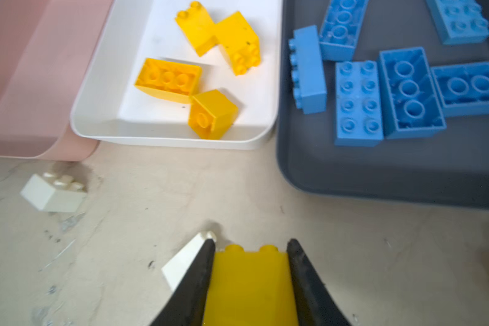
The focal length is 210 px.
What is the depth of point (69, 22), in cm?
29.7
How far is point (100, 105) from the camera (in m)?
0.210
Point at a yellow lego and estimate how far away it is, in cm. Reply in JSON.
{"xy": [167, 80], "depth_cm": 19.9}
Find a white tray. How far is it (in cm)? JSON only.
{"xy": [116, 114], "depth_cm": 22.6}
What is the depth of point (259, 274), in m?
0.077
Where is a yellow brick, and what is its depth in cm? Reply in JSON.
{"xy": [237, 37], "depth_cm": 19.1}
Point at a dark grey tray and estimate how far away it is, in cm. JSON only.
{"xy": [483, 165], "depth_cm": 15.4}
